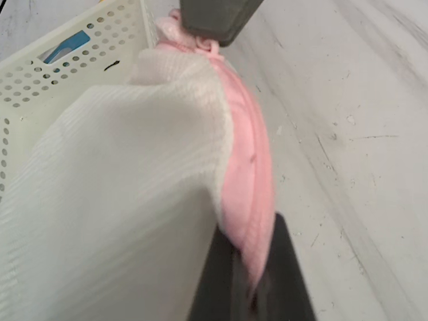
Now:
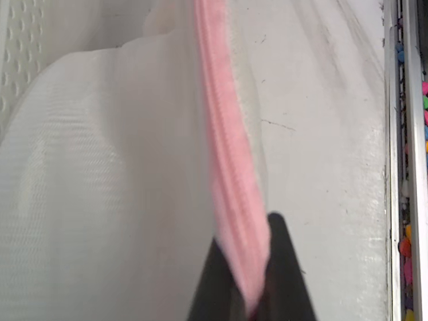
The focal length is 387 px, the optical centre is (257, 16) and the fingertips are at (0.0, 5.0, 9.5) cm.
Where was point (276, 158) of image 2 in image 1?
[388, 163]
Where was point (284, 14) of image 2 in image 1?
[358, 48]
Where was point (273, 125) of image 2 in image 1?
[378, 138]
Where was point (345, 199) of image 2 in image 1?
out of view
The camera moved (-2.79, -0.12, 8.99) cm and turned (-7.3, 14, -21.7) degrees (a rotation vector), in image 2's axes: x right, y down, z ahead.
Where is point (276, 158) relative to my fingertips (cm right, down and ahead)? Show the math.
In image 1: (388, 163)
Lens distortion: small, but non-square pixels can throw off triangulation
Depth by eye: about 28.7 cm
Right of the camera: about 1.4 cm
Down from the camera: about 9.9 cm
Offset = (right, down, depth) - fingertips = (1.4, 9.9, 28.7) - (0.0, 5.0, 9.5) = (1.4, 4.9, 19.2) cm
Between the fingers? no
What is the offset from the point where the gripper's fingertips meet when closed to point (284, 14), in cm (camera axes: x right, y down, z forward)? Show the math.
In image 1: (358, 48)
Lens distortion: small
With the camera's turn undone = (358, 48) rotated by (7.3, -14, 21.7) degrees = (254, 16)
Disparity in x = 254 - 284 = -30 px
Pixels from centre = 254 - 257 = -3 px
Depth = (focal length * move right - pixels from centre * move ahead) / disparity = (387 * (-2.79) - (-3) * 8.99) / (-30) = (-1079.73 - (-26.97)) / (-30) = -1052.76 / (-30) = 35.1 cm
Right of the camera = (x - centre x) * depth / focal length = (284 - 257) * 35.1 / 387 = 2.4 cm
Down from the camera = (y - centre y) * depth / focal length = (14 - 16) * 35.1 / 387 = -0.2 cm
Offset = (right, down, depth) - fingertips = (2.4, -0.2, 35.1) - (0.0, 5.0, 9.5) = (2.4, -5.2, 25.6) cm
Between the fingers? no
